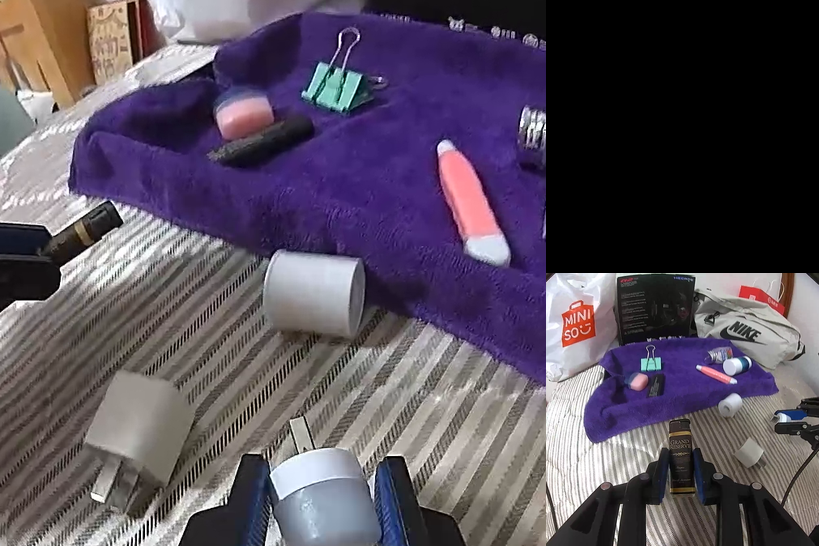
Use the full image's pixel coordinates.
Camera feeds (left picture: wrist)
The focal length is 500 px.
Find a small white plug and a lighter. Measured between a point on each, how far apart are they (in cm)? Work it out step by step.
Small white plug: pixel (320, 511), depth ≈ 10.1 cm
Lighter: pixel (85, 226), depth ≈ 19.0 cm
Gap in the image plane ≈ 13.1 cm
Depth gap = 19.0 - 10.1 = 8.9 cm
Straight-line distance = √(gap in the image plane² + depth gap²) = √(13.1² + 8.9²) = 15.8 cm
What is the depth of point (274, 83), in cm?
32.6
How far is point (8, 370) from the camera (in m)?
0.206
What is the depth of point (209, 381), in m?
0.185
